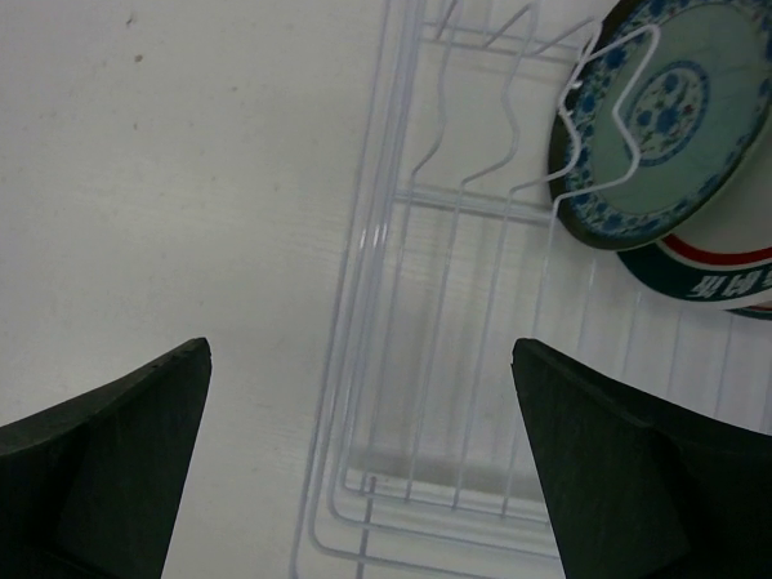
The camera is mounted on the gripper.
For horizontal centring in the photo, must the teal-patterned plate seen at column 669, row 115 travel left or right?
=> left
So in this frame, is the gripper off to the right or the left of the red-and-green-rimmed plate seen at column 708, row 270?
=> left
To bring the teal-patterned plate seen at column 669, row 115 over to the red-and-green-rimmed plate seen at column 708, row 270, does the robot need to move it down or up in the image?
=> down
